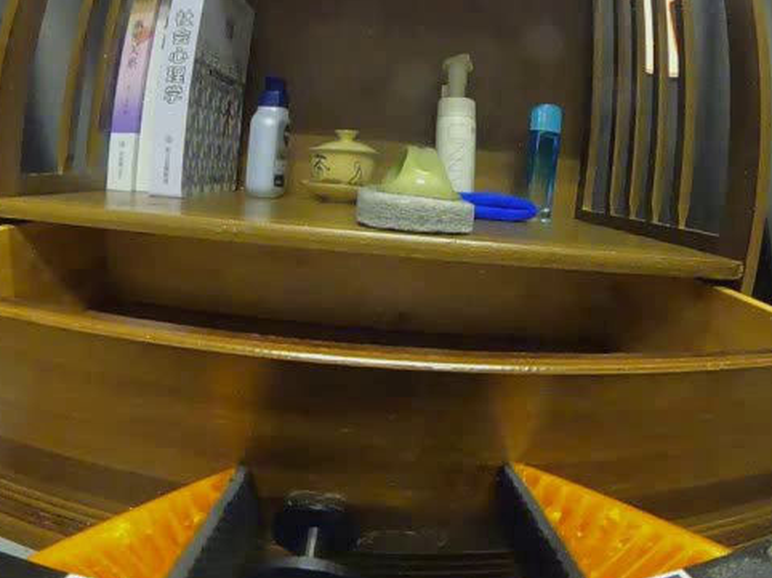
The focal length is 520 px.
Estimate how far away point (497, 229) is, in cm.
39.1
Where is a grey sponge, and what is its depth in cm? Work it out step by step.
Pixel: (399, 212)
Opposite edges: (355, 205), (473, 221)
Size in the image = √((473 − 355)² + (221 − 205)²) = 119 px
Actual size ≈ 7.4 cm
Depth = focal length × actual size ÷ size in the image = 520 × 7.4 ÷ 119 = 32.3 cm
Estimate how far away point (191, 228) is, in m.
0.307
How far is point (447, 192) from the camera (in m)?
0.326
